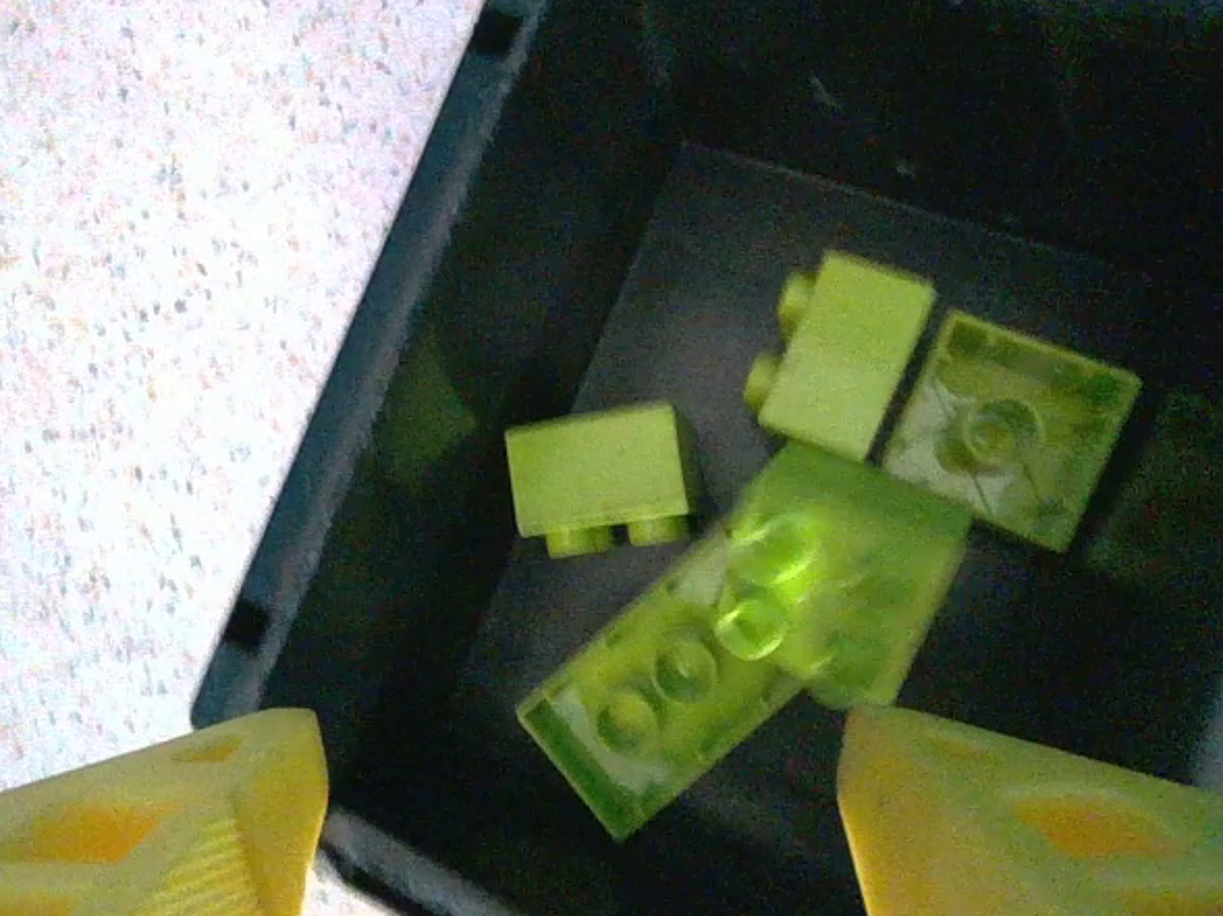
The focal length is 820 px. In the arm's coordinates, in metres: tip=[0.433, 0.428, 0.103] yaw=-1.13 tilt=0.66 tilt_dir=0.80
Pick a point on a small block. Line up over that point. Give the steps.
Small block: pixel (607, 470)
Where the gripper would land: (673, 675)
Offset right in the picture ≈ -0.008 m
Offset up in the picture ≈ 0.038 m
Picture right, in the arm's axes = (cos(yaw), sin(yaw)) = (cos(-1.13), sin(-1.13)) = (0.427, -0.904)
Picture up, in the arm's axes = (-sin(yaw), cos(yaw)) = (0.904, 0.427)
Move = offset right · picture right + offset up · picture up = -0.008 · (0.427, -0.904) + 0.038 · (0.904, 0.427) = (0.031, 0.023) m
New position = tip + move = (0.433, 0.428) + (0.031, 0.023) = (0.464, 0.451) m
Distance to move = √(0.031² + 0.023²) = 0.039 m
Lined up already (within 0.02 m)? 0.039 ≥ 0.02, so no
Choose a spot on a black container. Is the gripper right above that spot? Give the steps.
Black container: pixel (422, 356)
Where the gripper would land: (673, 675)
Offset right in the picture ≈ -0.025 m
Offset up in the picture ≈ 0.050 m
Picture right, in the arm's axes = (cos(yaw), sin(yaw)) = (cos(-1.13), sin(-1.13)) = (0.427, -0.904)
Picture up, in the arm's axes = (-sin(yaw), cos(yaw)) = (0.904, 0.427)
Move = offset right · picture right + offset up · picture up = -0.025 · (0.427, -0.904) + 0.050 · (0.904, 0.427) = (0.035, 0.044) m
New position = tip + move = (0.433, 0.428) + (0.035, 0.044) = (0.468, 0.472) m
Distance to move = √(0.035² + 0.044²) = 0.056 m
Lined up (within 0.02 m)? 0.056 ≥ 0.02, so no
